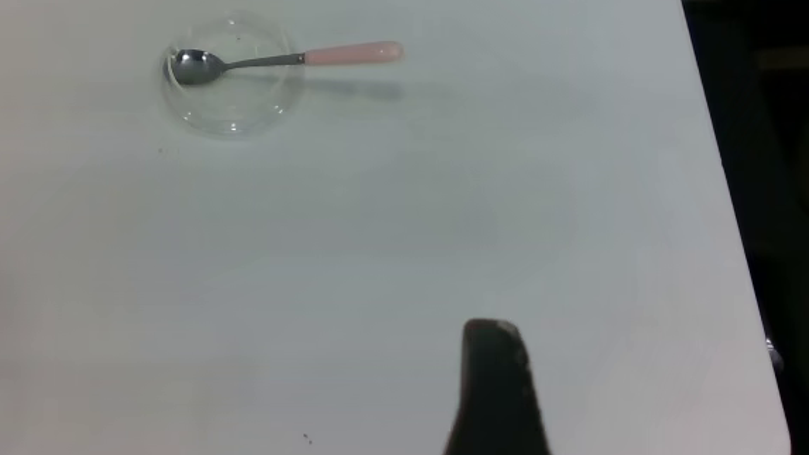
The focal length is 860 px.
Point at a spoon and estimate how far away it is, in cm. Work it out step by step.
Location: (195, 67)
Endpoints: (170, 68), (399, 58)
Span in pixels = √((399 - 170)² + (68 - 58)²) = 229 px
Physical span ≈ 14.1 cm
Distance = focal length × physical span / span in pixels = 860 × 14.1 / 229 = 53.0 cm
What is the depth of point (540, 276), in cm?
47.8
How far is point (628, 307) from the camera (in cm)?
47.2
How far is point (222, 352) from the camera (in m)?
0.45
